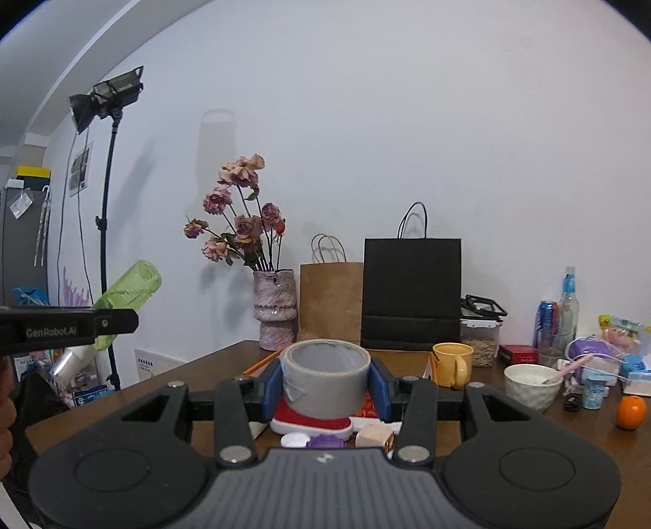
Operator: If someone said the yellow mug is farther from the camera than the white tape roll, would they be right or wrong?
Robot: right
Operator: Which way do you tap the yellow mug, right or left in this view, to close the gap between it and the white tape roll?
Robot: left
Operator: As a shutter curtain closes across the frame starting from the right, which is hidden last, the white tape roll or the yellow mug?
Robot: the white tape roll
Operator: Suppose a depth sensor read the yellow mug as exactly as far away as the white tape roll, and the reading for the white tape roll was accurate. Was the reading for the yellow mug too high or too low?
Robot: too low
